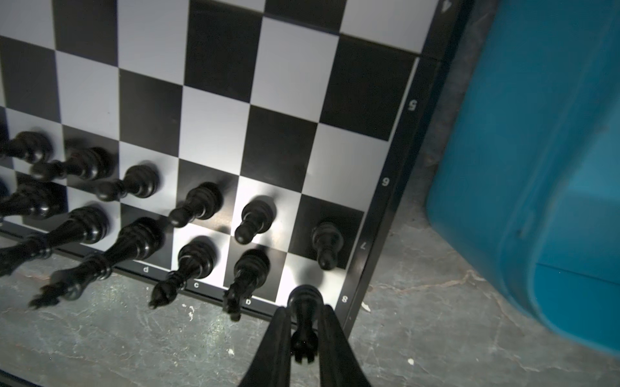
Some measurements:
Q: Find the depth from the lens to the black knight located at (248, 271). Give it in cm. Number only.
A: 10.9
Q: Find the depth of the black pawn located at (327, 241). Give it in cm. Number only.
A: 9.8
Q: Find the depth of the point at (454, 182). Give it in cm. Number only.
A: 9.1
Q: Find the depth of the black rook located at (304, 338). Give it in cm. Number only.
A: 8.2
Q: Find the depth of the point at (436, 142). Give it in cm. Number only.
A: 10.6
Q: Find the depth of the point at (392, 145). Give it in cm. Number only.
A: 9.5
